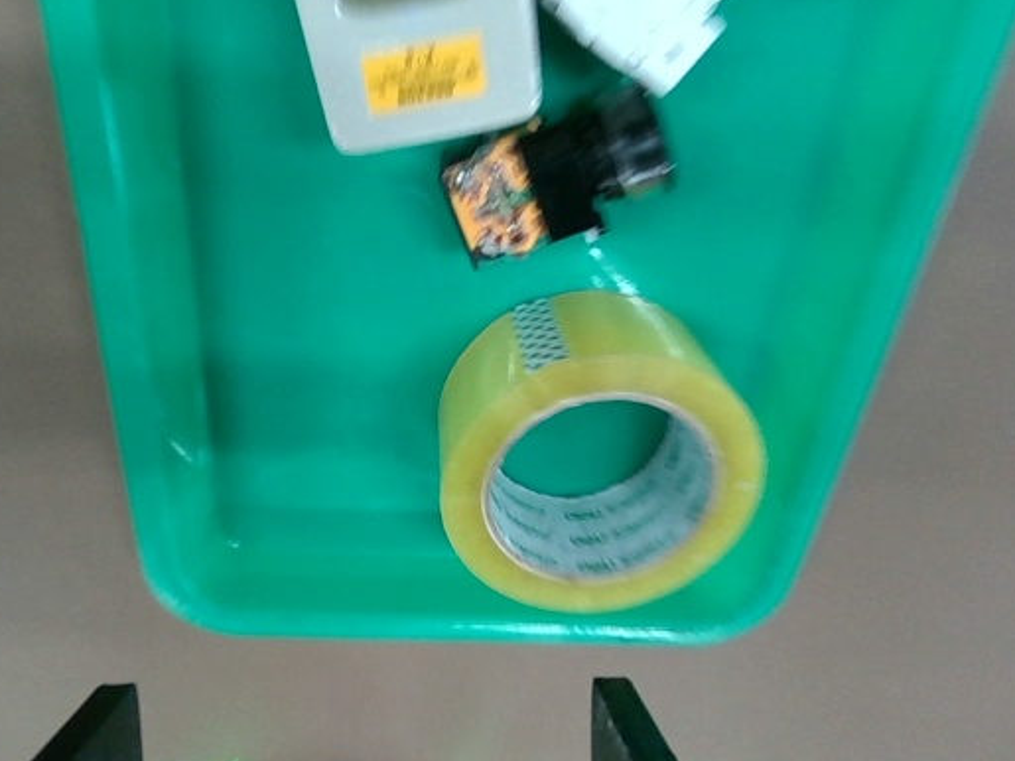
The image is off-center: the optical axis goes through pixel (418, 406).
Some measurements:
### Output the position of the tape relative to the camera: x, y, z in inches, axes x right, y down, z forward.
[3.0, 2.1, 11.6]

